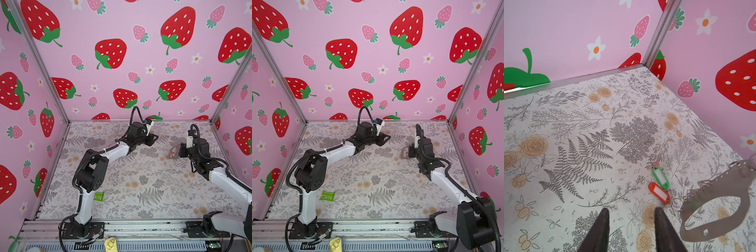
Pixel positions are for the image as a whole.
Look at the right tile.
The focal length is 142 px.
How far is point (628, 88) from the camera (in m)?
0.447
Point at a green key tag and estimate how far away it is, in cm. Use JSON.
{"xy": [660, 177], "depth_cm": 30.6}
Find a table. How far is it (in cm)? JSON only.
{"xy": [541, 123], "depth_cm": 27.6}
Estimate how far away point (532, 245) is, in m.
0.182
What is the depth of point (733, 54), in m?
0.436
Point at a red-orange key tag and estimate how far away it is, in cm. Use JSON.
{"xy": [659, 195], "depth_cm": 28.4}
